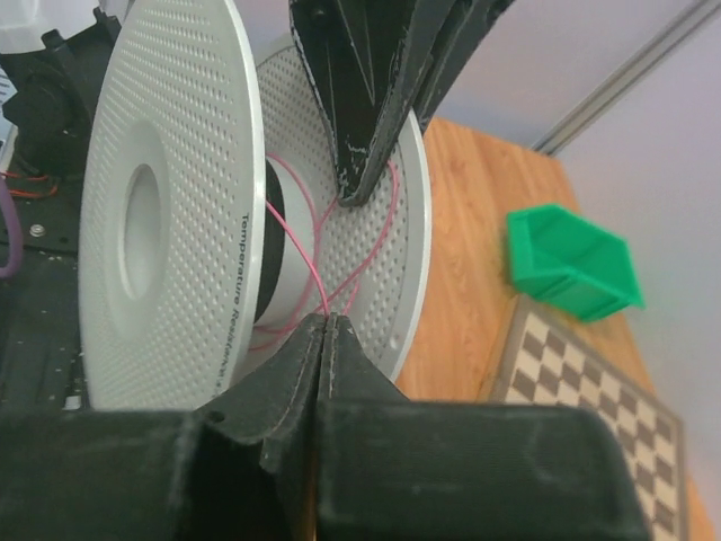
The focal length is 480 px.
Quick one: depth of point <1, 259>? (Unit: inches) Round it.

Approximately 15 inches.

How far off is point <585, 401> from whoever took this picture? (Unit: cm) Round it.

Looks like 59 centimetres.

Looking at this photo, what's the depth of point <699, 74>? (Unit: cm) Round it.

Maybe 73 centimetres.

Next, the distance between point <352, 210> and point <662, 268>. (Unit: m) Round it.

Estimated: 0.71 metres.

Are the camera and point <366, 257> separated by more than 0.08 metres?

Yes

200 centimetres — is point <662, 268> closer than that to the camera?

Yes

